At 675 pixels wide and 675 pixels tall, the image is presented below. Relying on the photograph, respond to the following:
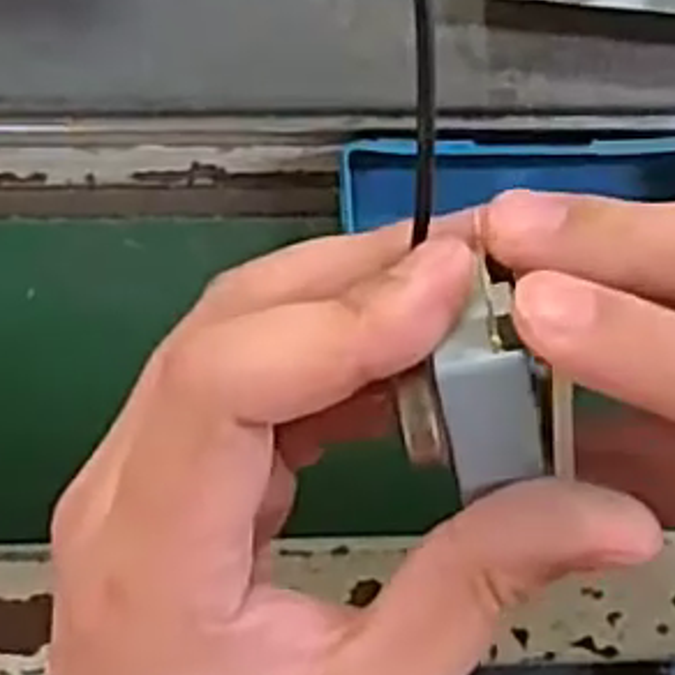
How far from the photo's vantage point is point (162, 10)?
37.9 centimetres

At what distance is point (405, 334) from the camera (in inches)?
7.68

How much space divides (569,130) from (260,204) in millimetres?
100

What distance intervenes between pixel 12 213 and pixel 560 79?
17.3 cm

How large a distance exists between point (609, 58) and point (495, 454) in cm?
20.2

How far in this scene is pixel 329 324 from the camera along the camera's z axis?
0.194 metres

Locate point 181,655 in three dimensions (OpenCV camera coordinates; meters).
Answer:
(-0.024, 0.048, 0.202)

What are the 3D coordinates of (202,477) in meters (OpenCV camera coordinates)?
(-0.020, 0.021, 0.194)

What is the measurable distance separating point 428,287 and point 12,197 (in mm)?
243

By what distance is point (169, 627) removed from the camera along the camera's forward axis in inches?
7.89

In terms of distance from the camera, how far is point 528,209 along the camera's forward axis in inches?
8.10

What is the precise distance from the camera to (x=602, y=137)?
37.9 cm

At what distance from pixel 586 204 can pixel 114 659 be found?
0.333 feet

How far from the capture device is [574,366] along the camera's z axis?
19.1cm

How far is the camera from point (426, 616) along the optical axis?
0.211 metres

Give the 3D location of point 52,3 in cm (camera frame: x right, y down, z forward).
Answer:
(-8.3, -9.7, 37.8)

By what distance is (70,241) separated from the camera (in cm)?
40.8
